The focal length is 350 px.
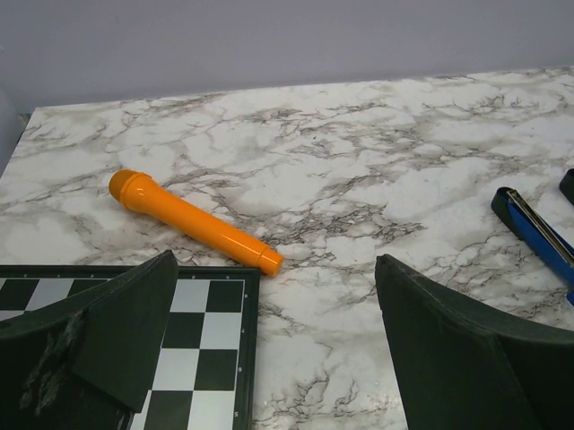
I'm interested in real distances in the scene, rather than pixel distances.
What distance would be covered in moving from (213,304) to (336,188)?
0.22 metres

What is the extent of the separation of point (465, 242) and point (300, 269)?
0.20 m

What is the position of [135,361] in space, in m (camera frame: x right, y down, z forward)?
(-0.049, 0.045, 0.111)

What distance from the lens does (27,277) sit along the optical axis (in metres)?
0.36

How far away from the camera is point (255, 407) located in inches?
12.18

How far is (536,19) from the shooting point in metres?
0.59

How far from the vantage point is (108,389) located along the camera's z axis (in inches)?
3.71

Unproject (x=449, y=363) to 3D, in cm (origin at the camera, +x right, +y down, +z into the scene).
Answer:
(3.8, 3.4, 8.2)

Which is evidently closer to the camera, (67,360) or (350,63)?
(67,360)

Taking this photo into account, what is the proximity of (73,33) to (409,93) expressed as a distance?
53.8cm

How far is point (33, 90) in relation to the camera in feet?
1.87

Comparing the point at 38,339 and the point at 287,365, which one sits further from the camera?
the point at 287,365

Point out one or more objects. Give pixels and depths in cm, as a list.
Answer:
- chessboard (206, 331): 33.0 cm
- orange toy microphone (193, 224): 39.7 cm

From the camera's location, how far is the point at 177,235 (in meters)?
0.42

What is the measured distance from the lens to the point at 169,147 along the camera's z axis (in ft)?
1.70

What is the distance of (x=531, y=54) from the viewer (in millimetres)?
642

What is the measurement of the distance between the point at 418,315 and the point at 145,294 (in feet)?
0.29

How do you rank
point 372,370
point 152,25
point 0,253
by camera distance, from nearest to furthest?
point 372,370
point 0,253
point 152,25
